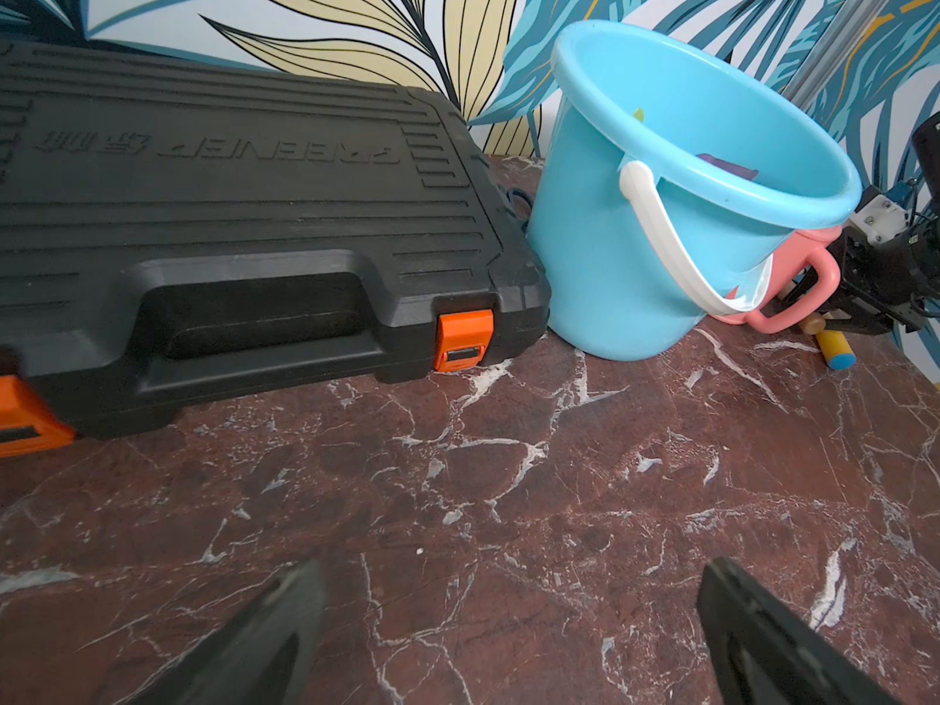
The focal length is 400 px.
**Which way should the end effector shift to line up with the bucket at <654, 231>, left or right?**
right

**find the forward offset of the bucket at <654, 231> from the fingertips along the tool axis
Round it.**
~6 inches

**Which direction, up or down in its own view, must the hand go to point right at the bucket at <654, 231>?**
up

